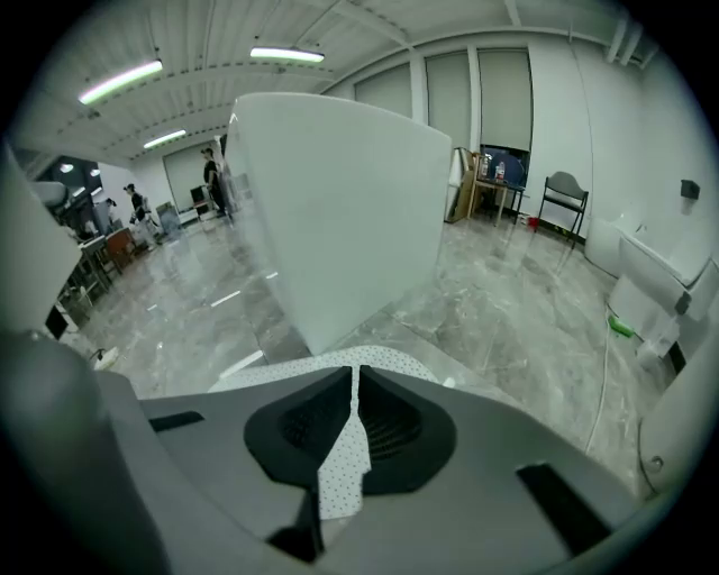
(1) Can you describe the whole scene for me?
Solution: A dark gripper reaches into view from the bottom of a fisheye image, with a large, plain white object standing in front of it. Around it is a bright room with white walls, ceiling lights and a shiny grey floor. A chair and a cluttered table stand towards the right, and a few people are in the background on the left.
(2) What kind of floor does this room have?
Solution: Shiny, grey, marble-look flooring
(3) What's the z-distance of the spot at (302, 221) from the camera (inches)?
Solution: 11.4 inches
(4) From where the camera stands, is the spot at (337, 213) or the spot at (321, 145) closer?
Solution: the spot at (321, 145)
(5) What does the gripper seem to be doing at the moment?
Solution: It seems to be held open near a big white panel-like object, without clearly grasping anything.
